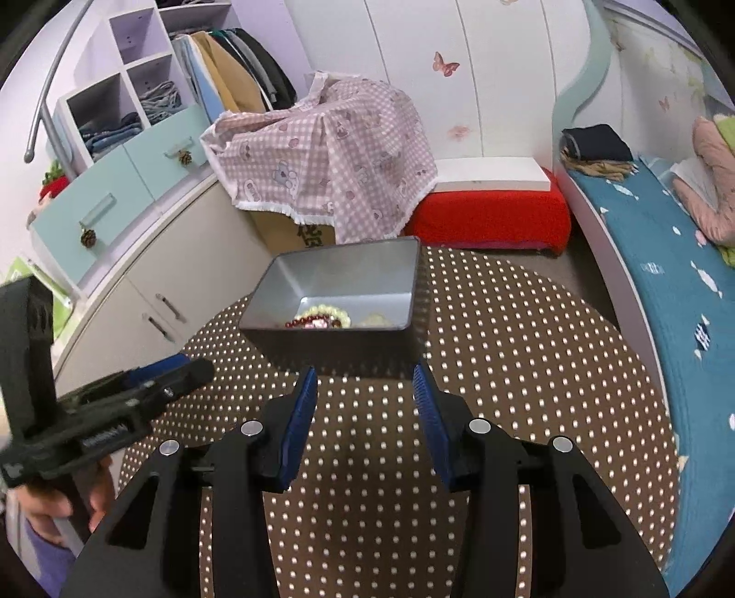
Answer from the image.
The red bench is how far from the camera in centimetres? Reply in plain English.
The camera's distance to the red bench comes out to 108.4 cm.
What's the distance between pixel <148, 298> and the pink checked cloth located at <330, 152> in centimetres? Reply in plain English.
As the crow flies, pixel <148, 298> to the pink checked cloth located at <330, 152> is 63.1 cm.
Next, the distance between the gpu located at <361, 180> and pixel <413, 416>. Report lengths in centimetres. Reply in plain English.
I can't spot any gpu.
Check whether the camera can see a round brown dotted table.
yes
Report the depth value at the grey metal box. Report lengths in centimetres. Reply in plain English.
The grey metal box appears at a camera distance of 19.3 cm.
